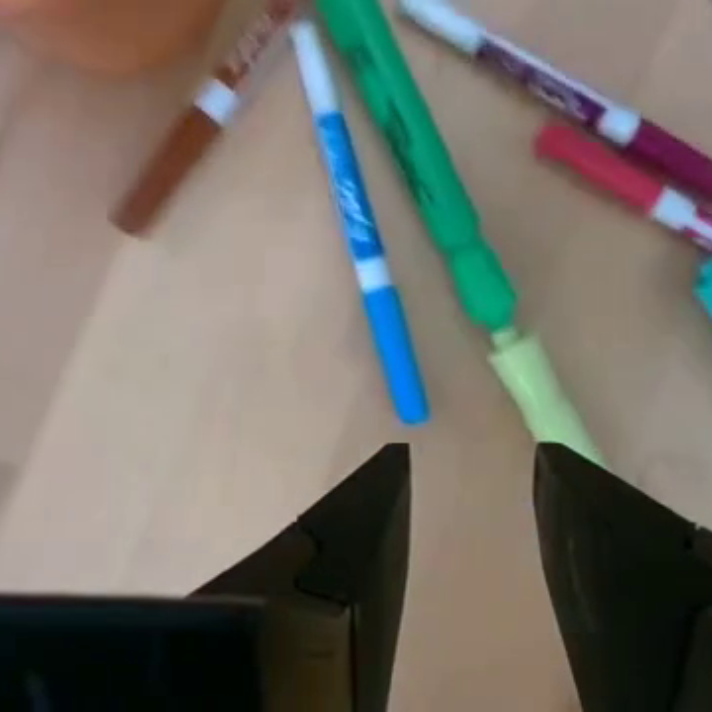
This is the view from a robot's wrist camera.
The left/right displacement of the yellow-green highlighter at pixel [548, 398] relative to the tool tip is 39 mm right.
I need to move sideways to line up with the blue marker at pixel [362, 246], and the move is 21 mm left.
For the tool tip to get to the green marker at pixel [422, 159], move it 3 mm left, 47 mm up and 115 mm forward.
The fingertips would come level with the blue marker at pixel [362, 246] after a forward move of 107 mm.
